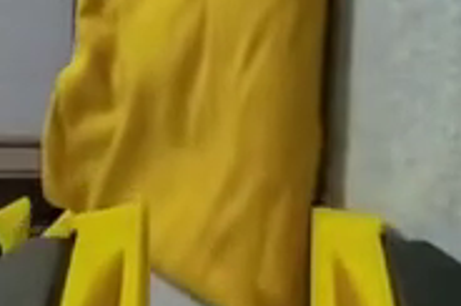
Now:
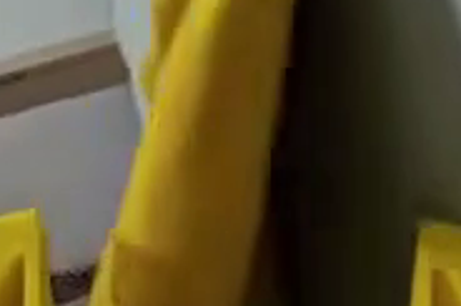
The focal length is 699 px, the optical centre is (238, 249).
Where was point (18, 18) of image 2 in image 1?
out of view
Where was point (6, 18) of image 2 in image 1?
out of view
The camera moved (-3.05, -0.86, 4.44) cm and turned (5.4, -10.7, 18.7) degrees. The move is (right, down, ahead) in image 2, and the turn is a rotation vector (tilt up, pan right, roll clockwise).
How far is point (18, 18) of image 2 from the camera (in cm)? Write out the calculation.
In image 1: out of view, so can't triangulate
Depth ≈ 317.6 cm
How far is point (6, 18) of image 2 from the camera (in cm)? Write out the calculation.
In image 1: out of view, so can't triangulate
Depth ≈ 316.7 cm
